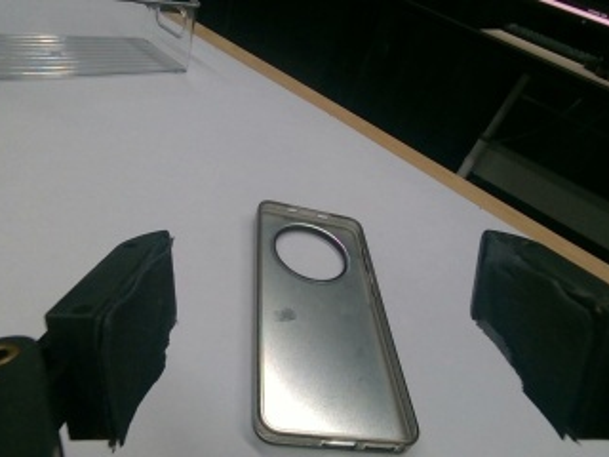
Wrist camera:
- Can you tell how far the phone case at (326, 334) is from the camera in inches?
- 9.3 inches
- Can you tell how far the point at (132, 82) is from the camera in inches?
- 15.6 inches
- Can you tell how far the point at (333, 259) is from the camera in inches?
- 11.4 inches
- Can you tell how far the point at (39, 242) is from the camera in inches?
- 8.5 inches
- Can you tell how far the point at (550, 181) is from the camera in inches?
- 63.6 inches
